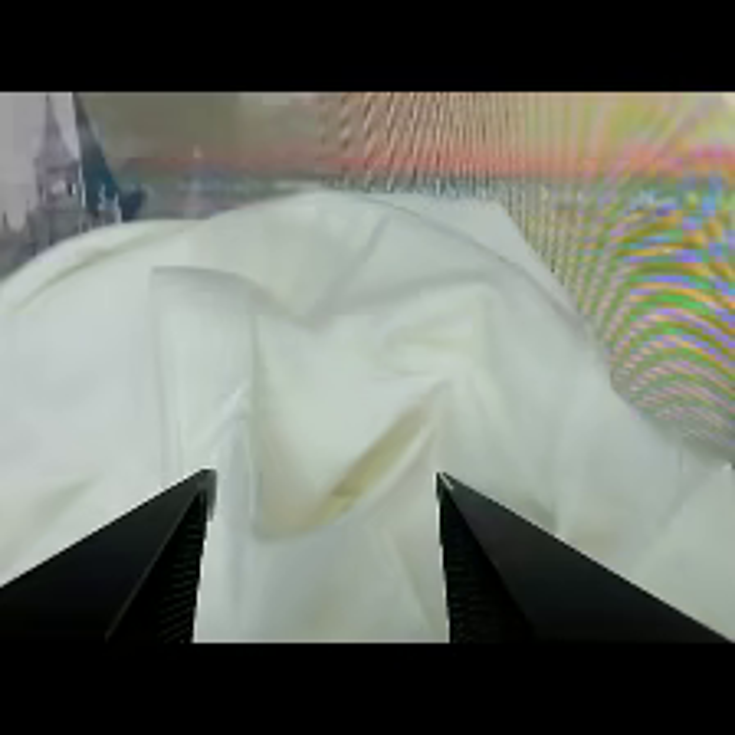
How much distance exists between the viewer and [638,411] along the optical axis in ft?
0.718

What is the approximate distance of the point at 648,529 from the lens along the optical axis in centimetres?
22.2

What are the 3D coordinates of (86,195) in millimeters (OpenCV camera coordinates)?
(-94, -87, 305)

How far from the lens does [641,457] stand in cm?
22.0

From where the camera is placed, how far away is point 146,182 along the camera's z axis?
291mm

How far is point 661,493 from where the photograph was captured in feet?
0.719

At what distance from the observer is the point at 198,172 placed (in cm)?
27.9

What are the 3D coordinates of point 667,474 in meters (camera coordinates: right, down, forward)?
(0.101, 0.019, 0.218)

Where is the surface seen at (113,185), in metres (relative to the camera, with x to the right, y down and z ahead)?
(-0.082, -0.089, 0.299)

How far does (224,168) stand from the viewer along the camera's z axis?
274 millimetres

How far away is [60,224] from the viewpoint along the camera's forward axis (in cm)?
31.4

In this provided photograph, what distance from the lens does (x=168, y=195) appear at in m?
0.287
